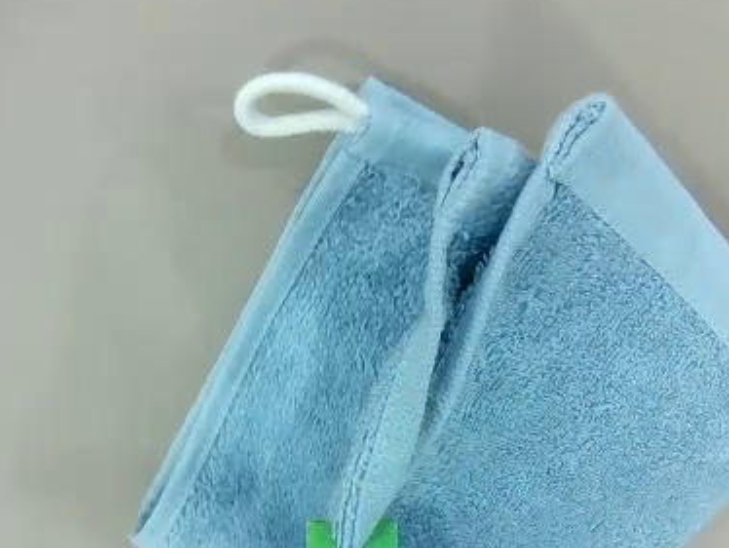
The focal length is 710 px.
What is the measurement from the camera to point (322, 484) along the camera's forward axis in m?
0.200

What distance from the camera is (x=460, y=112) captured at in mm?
190

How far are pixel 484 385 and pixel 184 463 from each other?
3.76 inches

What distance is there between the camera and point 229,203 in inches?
7.65

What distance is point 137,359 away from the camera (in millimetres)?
208

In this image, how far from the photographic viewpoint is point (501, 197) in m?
0.166

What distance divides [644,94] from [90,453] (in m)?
0.207

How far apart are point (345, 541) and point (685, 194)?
0.399 ft

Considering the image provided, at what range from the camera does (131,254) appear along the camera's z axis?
197mm

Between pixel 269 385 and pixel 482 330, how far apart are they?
0.221 feet

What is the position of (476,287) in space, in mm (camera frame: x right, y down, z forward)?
(27, 3, 169)

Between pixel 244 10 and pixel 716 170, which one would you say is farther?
pixel 716 170

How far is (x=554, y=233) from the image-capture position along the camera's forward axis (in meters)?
0.169

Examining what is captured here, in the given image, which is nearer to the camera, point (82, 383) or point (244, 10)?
point (244, 10)

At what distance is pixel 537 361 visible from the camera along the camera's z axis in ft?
0.591

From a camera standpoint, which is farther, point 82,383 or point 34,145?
point 82,383

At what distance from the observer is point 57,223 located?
0.192 m

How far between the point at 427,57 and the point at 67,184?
106 mm

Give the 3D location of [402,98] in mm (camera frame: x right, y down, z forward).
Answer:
(10, -45, 179)

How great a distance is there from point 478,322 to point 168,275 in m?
0.090

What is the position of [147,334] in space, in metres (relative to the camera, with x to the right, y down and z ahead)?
(-0.065, 0.017, 0.205)
